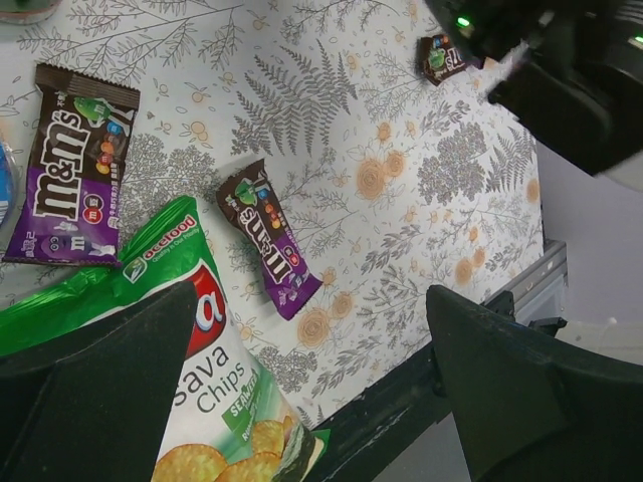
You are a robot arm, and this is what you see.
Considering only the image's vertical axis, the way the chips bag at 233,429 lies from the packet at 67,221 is down.
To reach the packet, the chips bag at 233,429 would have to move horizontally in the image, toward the left.
